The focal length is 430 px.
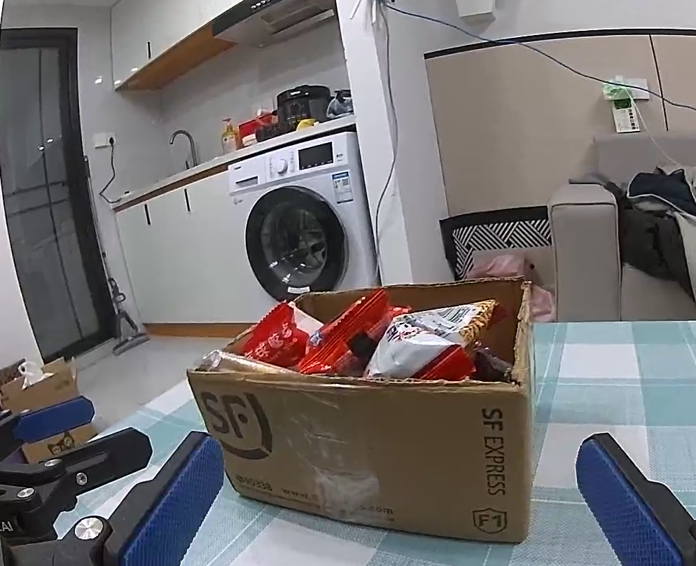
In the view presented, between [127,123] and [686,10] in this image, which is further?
[127,123]

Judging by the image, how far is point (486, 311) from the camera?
256mm

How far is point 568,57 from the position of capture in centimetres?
175.2

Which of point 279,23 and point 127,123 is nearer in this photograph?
point 279,23

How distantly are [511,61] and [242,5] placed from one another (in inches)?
58.33

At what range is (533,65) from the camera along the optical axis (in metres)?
1.836

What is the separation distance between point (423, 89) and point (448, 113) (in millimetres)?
208

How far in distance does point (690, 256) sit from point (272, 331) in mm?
1188

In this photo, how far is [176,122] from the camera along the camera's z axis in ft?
9.904

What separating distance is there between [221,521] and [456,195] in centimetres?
210.9

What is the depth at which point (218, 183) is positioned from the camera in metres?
2.171

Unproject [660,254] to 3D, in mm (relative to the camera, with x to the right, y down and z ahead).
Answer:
(868, -99, 974)

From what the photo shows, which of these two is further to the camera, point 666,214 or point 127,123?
point 127,123

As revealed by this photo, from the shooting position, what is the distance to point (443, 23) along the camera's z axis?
1931mm

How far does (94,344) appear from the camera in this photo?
2597 mm

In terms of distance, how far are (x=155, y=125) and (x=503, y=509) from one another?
3564mm

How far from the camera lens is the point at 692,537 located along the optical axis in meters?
0.050

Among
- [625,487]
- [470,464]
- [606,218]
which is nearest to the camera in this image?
[625,487]

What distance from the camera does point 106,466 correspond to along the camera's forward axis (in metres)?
0.130

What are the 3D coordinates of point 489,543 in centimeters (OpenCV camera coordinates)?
(8.0, 15.4, 21.1)

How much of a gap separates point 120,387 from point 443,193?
6.470 feet

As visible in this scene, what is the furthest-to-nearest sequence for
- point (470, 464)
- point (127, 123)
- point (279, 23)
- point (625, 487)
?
point (127, 123), point (279, 23), point (470, 464), point (625, 487)

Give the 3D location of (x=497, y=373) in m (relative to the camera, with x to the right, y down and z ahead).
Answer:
(0.087, 0.053, 0.238)
